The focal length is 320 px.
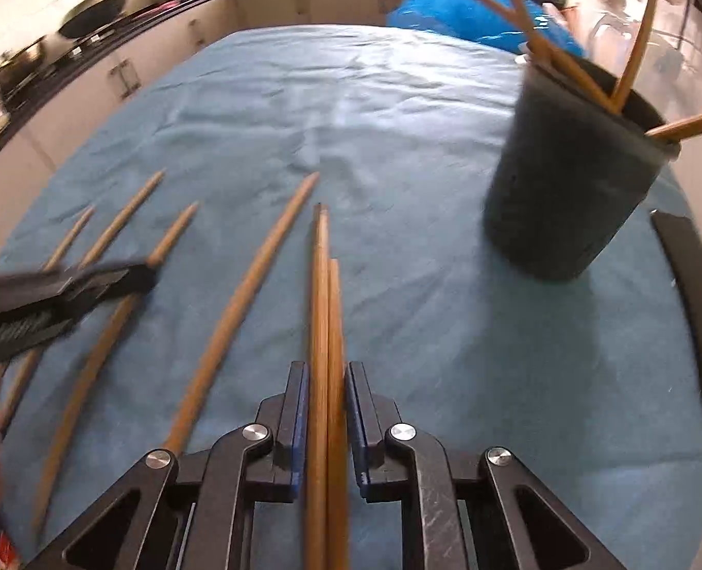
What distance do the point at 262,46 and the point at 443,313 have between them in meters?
0.44

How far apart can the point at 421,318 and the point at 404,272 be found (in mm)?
25

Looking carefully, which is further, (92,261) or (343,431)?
(92,261)

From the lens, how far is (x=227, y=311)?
14.0cm

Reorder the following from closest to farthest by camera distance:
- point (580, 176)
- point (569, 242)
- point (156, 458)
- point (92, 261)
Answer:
point (156, 458), point (580, 176), point (569, 242), point (92, 261)

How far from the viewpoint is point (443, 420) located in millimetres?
117

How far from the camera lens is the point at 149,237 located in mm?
170

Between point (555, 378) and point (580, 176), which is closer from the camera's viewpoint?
point (580, 176)

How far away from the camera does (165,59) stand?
0.81 metres

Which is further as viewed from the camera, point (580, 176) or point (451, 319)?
point (451, 319)

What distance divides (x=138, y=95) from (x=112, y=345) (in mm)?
376

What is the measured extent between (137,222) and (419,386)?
0.661 ft

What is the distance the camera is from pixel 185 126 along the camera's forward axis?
0.24 m

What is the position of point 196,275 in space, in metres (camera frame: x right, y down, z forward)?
(-0.082, -0.005, 0.155)

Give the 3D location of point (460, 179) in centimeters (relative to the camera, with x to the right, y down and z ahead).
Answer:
(7.0, -6.6, 18.4)

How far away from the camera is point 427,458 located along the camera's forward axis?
2.69 inches

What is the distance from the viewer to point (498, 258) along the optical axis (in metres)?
0.15

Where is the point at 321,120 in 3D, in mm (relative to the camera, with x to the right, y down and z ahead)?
(-20, -128, 221)

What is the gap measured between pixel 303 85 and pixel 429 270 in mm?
225

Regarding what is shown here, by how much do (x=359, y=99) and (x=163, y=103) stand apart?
9.04 inches

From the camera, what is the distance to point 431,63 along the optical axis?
0.28m

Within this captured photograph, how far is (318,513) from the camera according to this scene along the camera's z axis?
0.283 ft

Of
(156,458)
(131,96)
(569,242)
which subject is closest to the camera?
(156,458)
